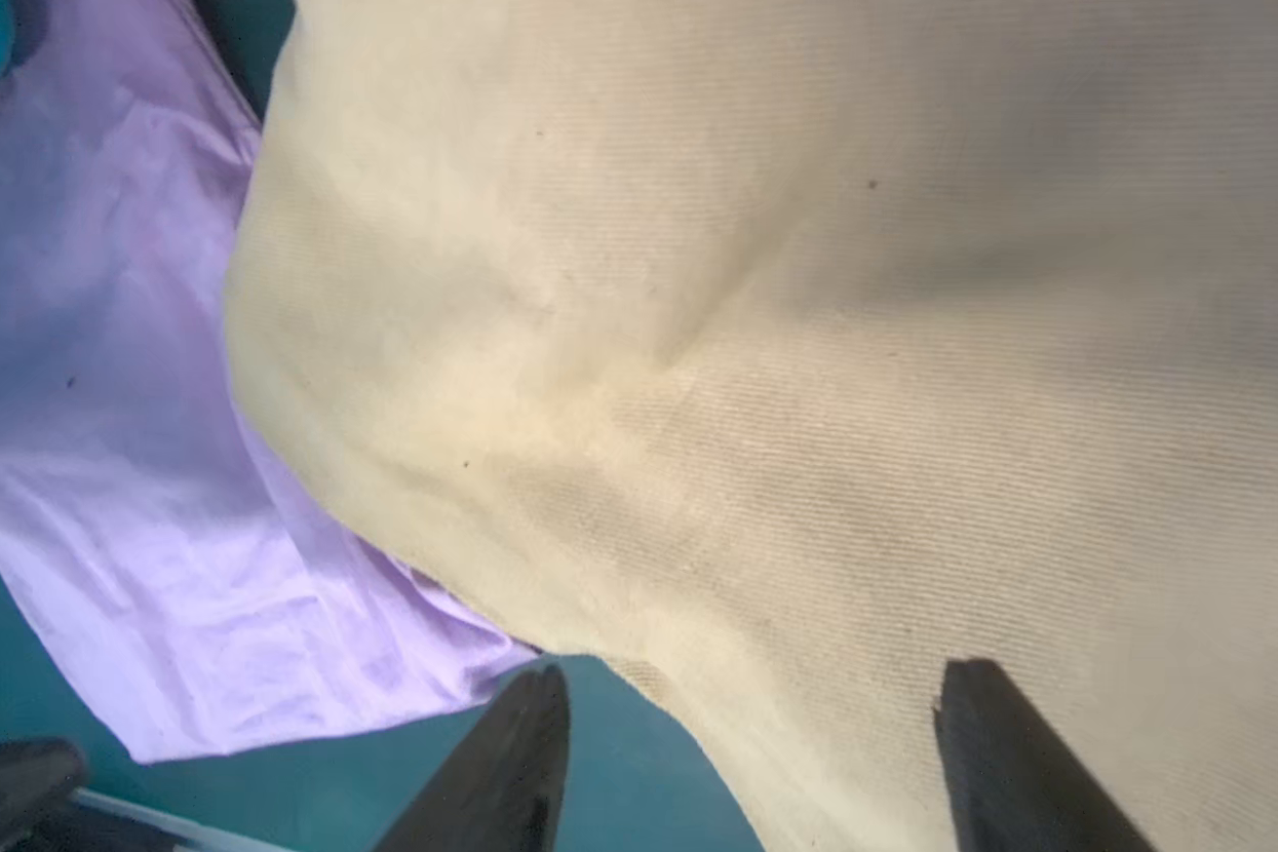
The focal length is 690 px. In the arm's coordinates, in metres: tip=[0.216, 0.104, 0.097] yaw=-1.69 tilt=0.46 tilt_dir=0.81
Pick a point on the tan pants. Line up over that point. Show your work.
Tan pants: at (928, 220)
Where the gripper would land: (867, 528)
Offset right in the image ≈ 0.010 m
Offset up in the image ≈ 0.064 m
Image right, in the arm's axes = (cos(yaw), sin(yaw)) = (cos(-1.69), sin(-1.69)) = (-0.119, -0.993)
Image up, in the arm's axes = (-sin(yaw), cos(yaw)) = (0.993, -0.119)
Move = offset right × image right + offset up × image up = 0.010 × (-0.119, -0.993) + 0.064 × (0.993, -0.119) = (0.062, -0.018) m
Target = tip + move = (0.216, 0.104) + (0.062, -0.018) = (0.278, 0.086) m
Length of the move = √(0.062² + (-0.018)²) = 0.065 m
Lined up already (within 0.02 m)? 0.065 ≥ 0.02, so no
